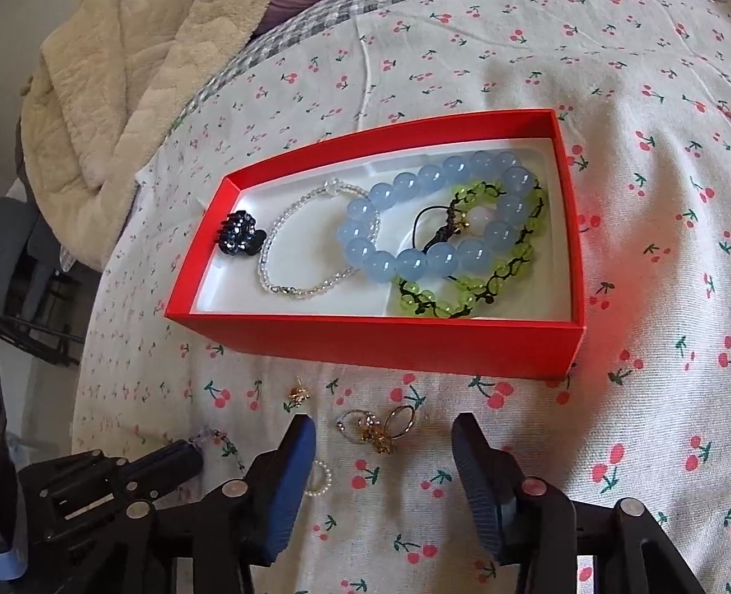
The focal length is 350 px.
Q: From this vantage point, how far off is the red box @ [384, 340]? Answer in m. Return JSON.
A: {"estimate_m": 0.11}
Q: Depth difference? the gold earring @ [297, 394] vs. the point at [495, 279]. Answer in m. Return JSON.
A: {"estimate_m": 0.06}
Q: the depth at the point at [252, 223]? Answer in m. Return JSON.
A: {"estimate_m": 0.17}
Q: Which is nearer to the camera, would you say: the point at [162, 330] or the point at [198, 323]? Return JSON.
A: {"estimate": "point at [198, 323]"}
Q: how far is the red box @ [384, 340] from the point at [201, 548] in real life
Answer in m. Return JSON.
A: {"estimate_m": 0.08}
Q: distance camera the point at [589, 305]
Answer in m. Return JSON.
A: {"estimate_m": 0.12}
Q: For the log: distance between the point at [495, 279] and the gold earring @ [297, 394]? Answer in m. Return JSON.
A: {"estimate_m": 0.11}
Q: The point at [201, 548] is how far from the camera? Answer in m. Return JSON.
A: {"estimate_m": 0.05}
